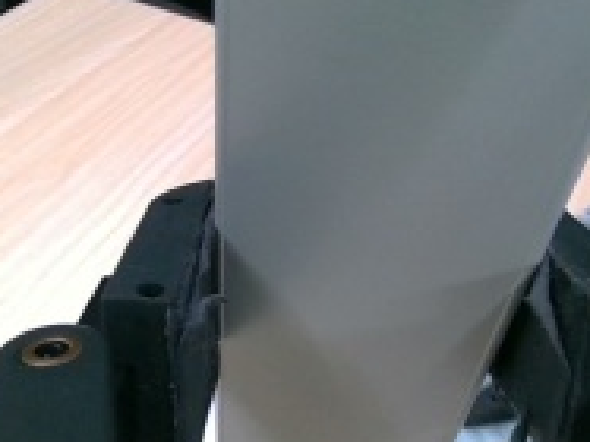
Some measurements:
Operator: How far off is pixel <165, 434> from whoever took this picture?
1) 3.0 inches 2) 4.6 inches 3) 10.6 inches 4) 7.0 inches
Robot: 1)
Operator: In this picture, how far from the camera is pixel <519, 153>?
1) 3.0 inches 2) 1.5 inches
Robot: 1)
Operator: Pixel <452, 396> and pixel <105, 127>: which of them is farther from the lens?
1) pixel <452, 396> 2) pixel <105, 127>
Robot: 2)
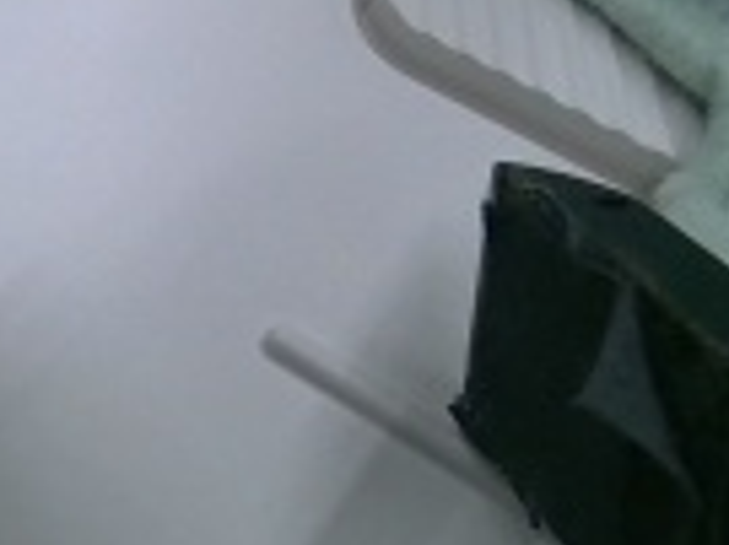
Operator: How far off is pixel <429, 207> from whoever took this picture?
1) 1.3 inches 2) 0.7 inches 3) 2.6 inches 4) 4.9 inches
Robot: 4)
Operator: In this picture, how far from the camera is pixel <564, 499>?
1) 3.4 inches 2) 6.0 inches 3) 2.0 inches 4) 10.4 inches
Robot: 1)
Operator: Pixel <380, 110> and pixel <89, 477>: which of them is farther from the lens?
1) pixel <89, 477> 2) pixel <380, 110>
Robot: 2)
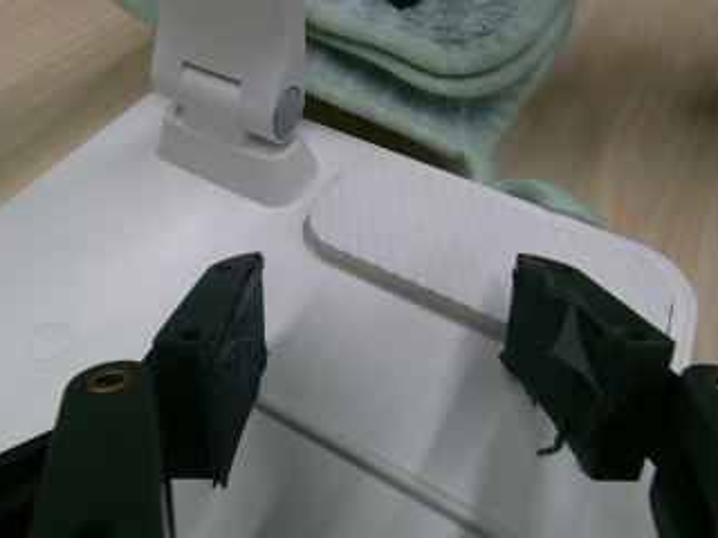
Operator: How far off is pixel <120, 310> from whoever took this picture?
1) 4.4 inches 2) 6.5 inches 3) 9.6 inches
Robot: 1)
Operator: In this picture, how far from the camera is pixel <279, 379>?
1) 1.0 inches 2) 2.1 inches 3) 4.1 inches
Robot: 3)
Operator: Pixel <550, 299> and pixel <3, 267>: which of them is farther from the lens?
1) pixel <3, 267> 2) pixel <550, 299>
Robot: 1)
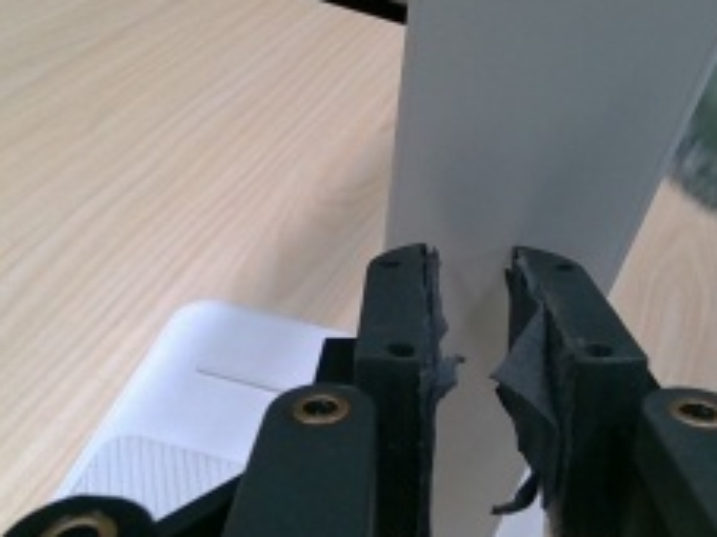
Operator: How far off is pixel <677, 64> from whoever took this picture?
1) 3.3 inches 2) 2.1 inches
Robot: 1)
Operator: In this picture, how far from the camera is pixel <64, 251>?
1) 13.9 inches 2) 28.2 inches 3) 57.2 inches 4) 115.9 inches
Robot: 1)
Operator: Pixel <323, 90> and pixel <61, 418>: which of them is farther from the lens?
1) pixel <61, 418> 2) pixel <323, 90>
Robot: 2)
